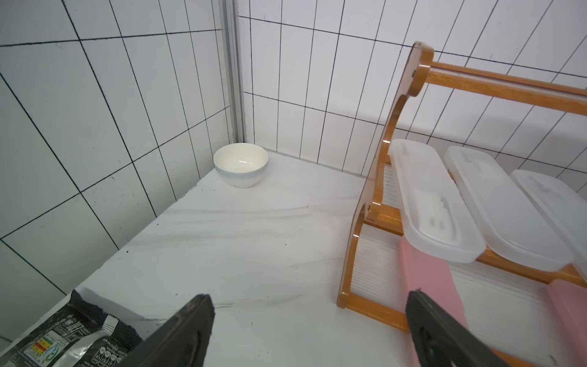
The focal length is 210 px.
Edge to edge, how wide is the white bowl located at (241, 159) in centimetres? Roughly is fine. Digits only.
13
